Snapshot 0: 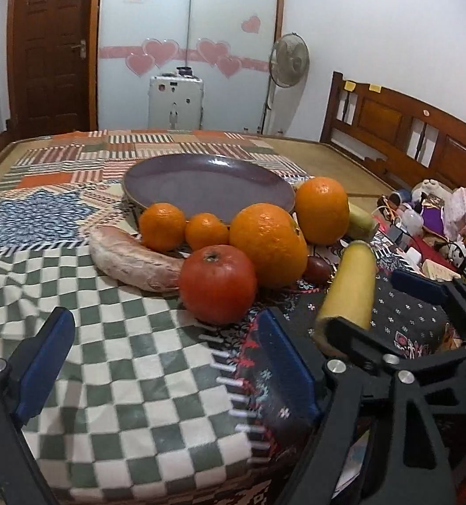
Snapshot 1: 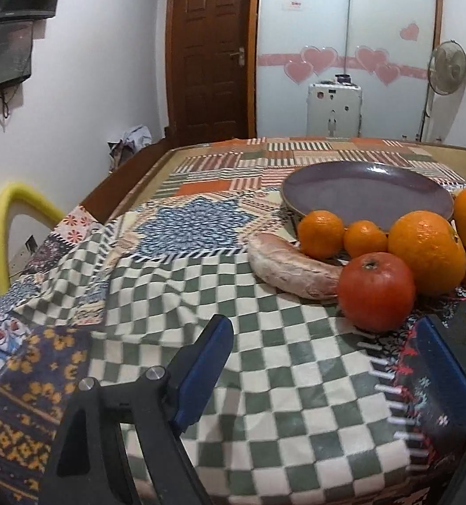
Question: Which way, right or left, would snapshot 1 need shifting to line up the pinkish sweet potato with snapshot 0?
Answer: Left

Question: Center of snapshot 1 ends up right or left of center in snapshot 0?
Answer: Left

